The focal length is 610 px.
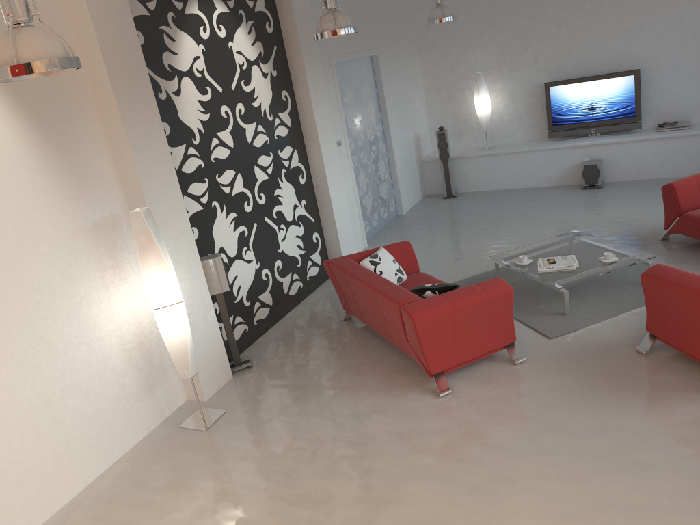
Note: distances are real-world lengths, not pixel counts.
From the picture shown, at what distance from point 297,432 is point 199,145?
8.82ft

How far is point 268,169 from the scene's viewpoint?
642cm

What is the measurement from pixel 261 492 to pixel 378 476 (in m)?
0.77

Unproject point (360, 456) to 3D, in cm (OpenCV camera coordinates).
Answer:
(7, 131, 410)

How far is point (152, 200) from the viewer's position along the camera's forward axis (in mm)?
4679

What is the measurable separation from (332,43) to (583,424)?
5631 mm

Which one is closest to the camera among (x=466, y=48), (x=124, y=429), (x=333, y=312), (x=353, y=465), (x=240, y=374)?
(x=353, y=465)

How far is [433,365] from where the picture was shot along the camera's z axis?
4.62 meters

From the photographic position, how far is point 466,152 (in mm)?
10190

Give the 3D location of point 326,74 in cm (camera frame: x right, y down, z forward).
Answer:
(-29, -234, 755)

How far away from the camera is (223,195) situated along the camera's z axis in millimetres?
5744

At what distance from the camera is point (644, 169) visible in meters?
9.02

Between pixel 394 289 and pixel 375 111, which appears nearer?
pixel 394 289

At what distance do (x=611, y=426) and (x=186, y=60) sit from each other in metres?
4.45

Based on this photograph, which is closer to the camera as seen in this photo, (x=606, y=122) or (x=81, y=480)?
(x=81, y=480)

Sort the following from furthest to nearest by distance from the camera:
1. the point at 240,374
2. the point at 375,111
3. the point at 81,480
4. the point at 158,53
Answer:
the point at 375,111
the point at 240,374
the point at 158,53
the point at 81,480

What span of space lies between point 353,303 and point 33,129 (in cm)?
299

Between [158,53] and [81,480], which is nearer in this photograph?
[81,480]

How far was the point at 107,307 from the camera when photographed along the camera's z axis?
4.54 m

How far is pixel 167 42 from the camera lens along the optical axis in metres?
5.13

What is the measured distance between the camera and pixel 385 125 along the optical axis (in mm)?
9251

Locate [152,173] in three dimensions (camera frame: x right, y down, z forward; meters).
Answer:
(-1.53, -0.68, 4.69)

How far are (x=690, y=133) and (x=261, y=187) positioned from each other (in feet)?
20.5
